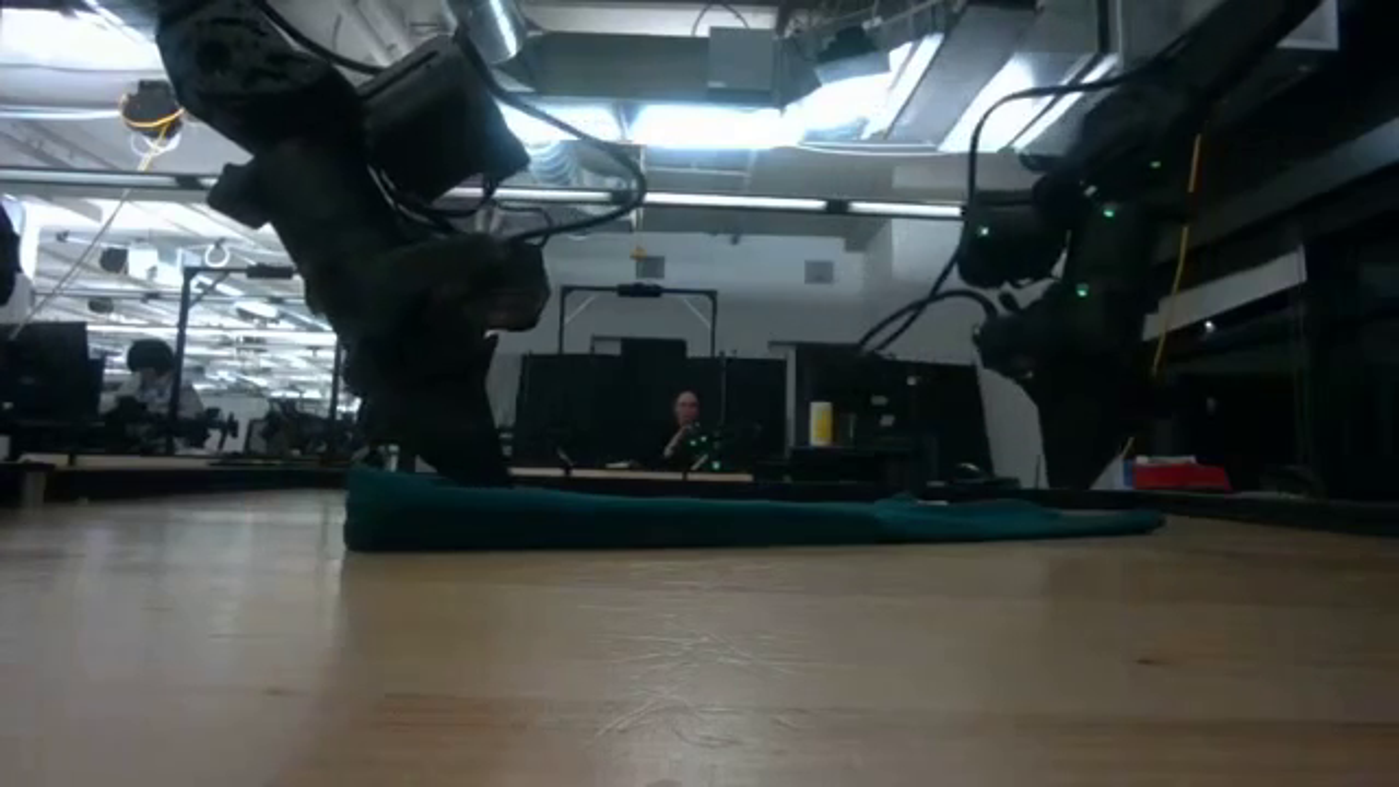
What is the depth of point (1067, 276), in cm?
50.9
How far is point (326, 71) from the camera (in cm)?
34.0
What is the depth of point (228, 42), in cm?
34.2
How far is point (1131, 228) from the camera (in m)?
0.488
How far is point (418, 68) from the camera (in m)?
0.356
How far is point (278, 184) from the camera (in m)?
0.346
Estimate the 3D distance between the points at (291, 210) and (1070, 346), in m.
0.437
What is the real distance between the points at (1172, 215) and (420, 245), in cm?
49.2
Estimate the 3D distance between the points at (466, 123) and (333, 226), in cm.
8.1
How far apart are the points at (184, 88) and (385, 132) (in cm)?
10.3
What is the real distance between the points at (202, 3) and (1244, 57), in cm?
61.9
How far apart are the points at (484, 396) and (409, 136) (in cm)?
13.2
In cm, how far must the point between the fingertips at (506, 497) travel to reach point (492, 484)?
1.1
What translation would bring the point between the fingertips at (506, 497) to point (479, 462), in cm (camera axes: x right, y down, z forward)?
-1.0, -1.8, -0.9
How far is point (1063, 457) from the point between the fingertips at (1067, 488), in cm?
2.9
